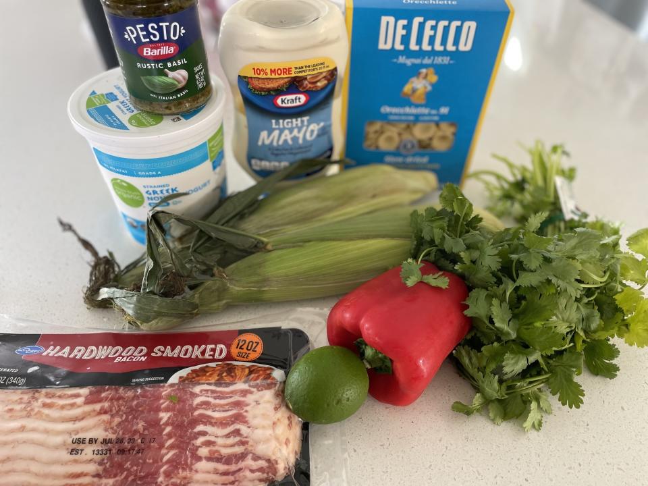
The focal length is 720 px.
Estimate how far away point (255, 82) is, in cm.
54.0
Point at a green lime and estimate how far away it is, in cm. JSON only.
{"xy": [327, 385], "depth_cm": 44.9}
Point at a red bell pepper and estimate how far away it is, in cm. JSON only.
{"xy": [402, 329], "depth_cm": 46.4}
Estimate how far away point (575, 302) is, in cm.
47.9
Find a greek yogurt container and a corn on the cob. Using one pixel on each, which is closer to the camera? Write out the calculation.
Greek yogurt container: at (151, 150), depth ≈ 49.8 cm
Corn on the cob: at (338, 198), depth ≈ 58.6 cm
Compare the depths: 49.8 < 58.6
Closer: greek yogurt container
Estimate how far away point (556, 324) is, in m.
0.469
